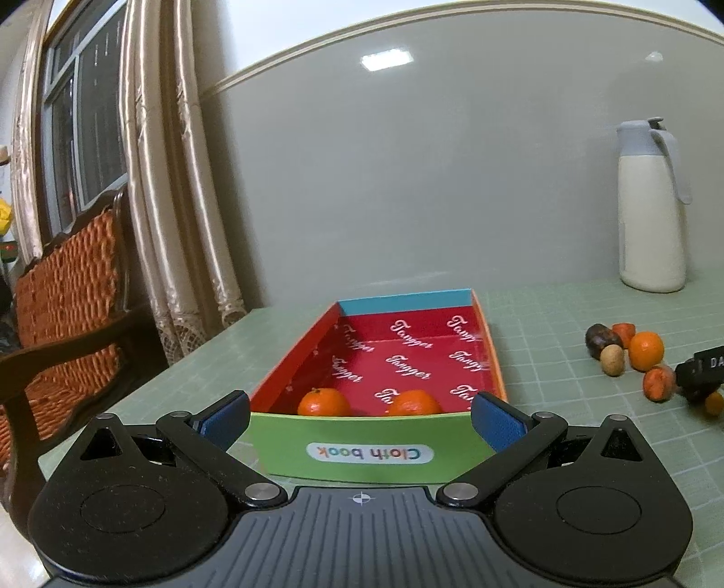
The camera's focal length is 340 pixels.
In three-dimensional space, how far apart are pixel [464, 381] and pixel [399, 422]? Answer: 145 millimetres
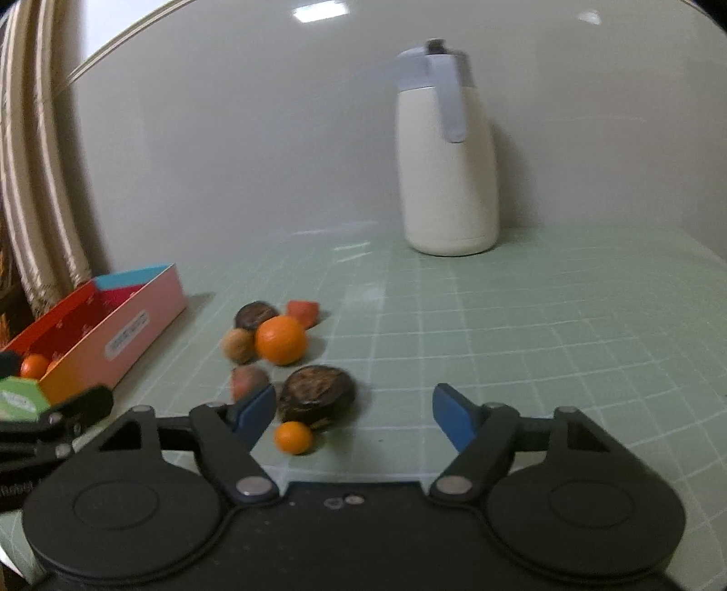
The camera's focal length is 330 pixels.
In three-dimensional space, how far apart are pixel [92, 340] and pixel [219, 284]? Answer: 225 millimetres
